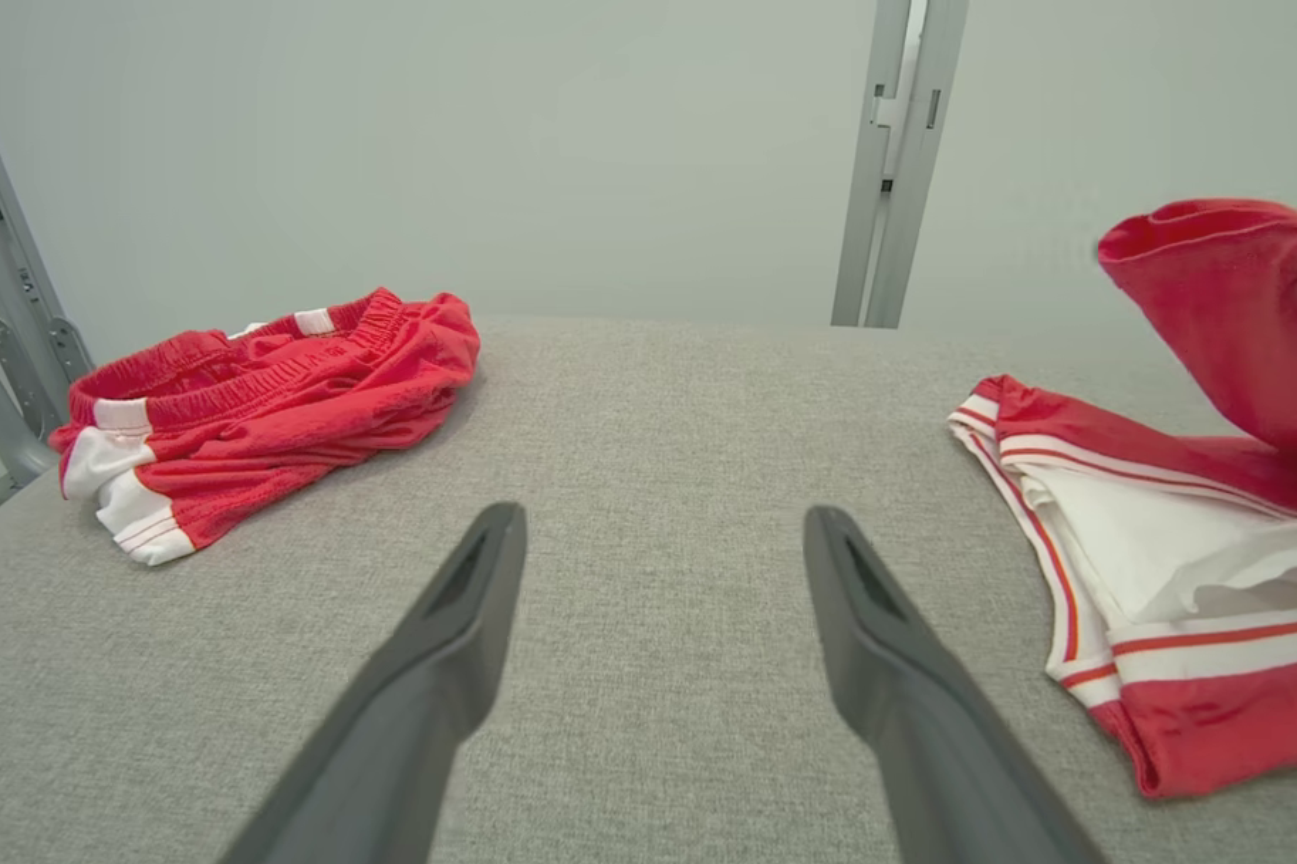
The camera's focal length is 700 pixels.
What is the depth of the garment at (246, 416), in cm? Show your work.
Actual span ~ 20.6 cm
Endpoints: (64, 494), (471, 322)
Span in pixels = sqrt((471 - 64)**2 + (494 - 322)**2) = 442 px
Depth = focal length * actual span / span in pixels = 700 * 20.6 / 442 = 32.6 cm
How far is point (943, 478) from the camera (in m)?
0.321
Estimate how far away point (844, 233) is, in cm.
76.4
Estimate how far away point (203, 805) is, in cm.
20.4
